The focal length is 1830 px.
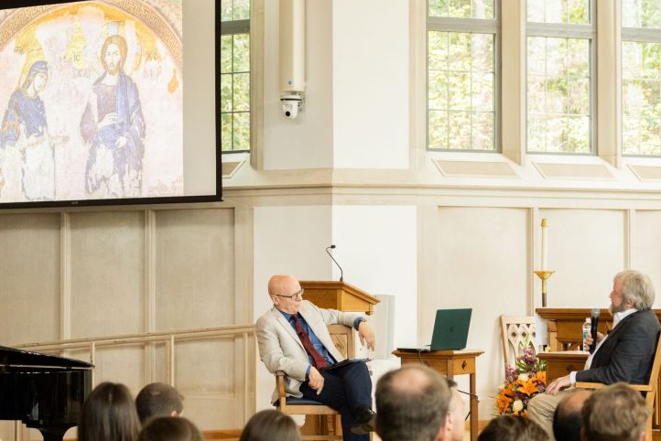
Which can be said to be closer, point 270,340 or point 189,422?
point 189,422

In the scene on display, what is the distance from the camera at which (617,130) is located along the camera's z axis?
16.0 metres

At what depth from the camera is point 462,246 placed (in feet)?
50.2

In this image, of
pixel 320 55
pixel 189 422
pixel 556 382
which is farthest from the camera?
pixel 320 55

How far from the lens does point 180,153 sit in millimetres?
14996

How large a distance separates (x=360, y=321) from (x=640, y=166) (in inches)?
225

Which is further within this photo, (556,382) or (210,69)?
(210,69)

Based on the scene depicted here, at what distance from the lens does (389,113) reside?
48.6 feet

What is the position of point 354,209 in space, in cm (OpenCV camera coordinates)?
(19, -9, 1464)

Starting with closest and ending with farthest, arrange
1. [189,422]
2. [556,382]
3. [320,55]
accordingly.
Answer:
[189,422], [556,382], [320,55]

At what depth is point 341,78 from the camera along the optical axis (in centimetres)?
1466

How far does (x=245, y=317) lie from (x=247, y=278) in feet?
1.04

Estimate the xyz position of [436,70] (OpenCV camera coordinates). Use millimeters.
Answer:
(921, -1304, 15952)

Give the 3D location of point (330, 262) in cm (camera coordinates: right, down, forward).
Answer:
(0, 33, 1451)

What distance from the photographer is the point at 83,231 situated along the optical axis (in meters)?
16.0

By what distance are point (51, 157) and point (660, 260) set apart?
5315mm

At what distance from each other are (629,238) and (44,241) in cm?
512

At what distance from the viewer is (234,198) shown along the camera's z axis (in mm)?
15210

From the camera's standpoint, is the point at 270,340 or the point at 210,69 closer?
the point at 270,340

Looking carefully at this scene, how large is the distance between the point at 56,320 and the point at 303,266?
266cm

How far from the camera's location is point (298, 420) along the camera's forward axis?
14.8 meters

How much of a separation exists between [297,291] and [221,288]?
4625mm

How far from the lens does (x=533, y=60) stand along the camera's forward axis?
16.2 metres
